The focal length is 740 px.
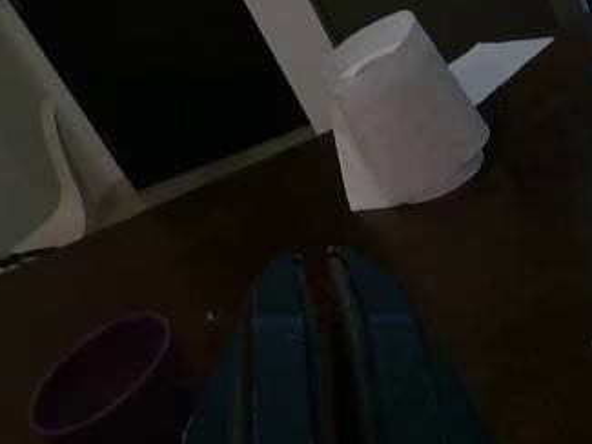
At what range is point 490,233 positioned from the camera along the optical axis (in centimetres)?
43.1

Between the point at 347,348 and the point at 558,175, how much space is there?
0.391 metres

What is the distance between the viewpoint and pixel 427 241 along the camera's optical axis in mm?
454

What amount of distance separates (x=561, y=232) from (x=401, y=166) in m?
0.108

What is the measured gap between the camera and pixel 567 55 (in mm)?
569

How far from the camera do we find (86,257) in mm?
742

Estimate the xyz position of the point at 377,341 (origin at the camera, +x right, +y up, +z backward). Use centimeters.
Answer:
(0.9, -1.3, -8.3)

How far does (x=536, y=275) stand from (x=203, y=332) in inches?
8.59

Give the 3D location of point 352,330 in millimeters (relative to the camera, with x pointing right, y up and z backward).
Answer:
(6, -12, -85)

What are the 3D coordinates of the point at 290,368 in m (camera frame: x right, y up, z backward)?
(-0.001, -0.015, -0.078)

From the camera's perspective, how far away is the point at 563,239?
39.4cm

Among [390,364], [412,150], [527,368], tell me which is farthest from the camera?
[412,150]

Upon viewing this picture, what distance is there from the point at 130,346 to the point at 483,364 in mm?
200

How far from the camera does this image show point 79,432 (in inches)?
14.24

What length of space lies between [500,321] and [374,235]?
0.139 meters

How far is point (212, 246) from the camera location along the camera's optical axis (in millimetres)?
605

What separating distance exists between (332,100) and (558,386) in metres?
0.222

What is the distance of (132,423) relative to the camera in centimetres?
37.2

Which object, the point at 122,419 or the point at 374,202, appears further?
the point at 374,202

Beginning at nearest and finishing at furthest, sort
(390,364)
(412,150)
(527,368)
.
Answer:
(390,364), (527,368), (412,150)

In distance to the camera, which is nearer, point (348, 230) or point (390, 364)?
point (390, 364)

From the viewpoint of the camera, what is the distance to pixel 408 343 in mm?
83
